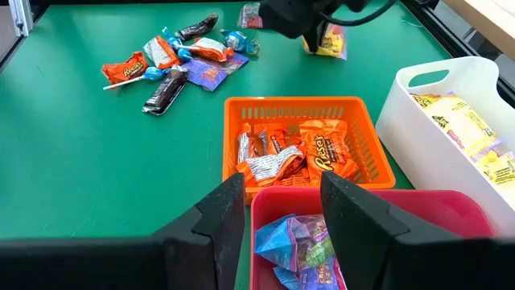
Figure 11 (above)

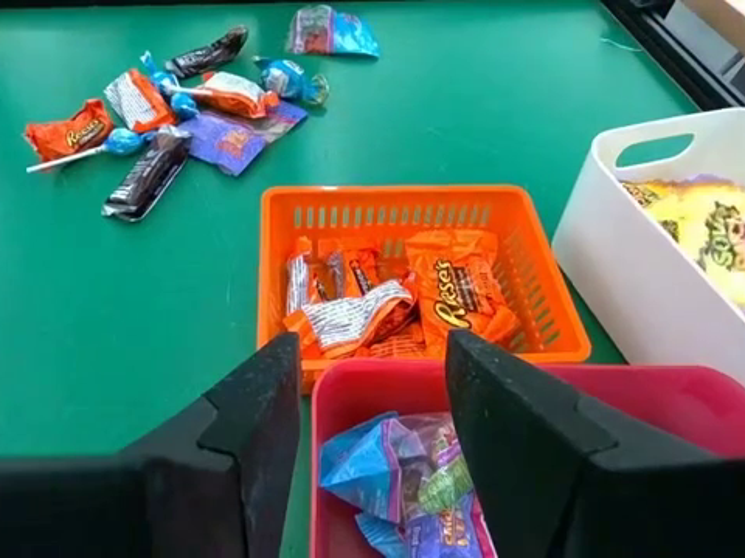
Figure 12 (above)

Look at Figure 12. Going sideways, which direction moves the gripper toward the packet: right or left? left
